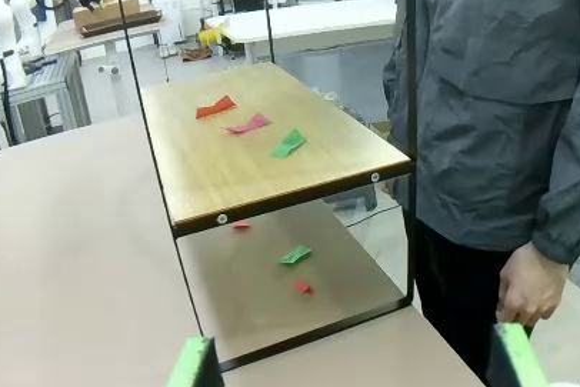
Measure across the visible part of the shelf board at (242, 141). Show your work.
Physical size ≈ 20.1 cm
Edge pixels: (156, 164), (348, 115)
Size in pixels = √((348 - 156)² + (164 - 115)²) = 198 px
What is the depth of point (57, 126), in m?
2.428
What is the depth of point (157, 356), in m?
0.465
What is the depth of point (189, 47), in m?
5.958
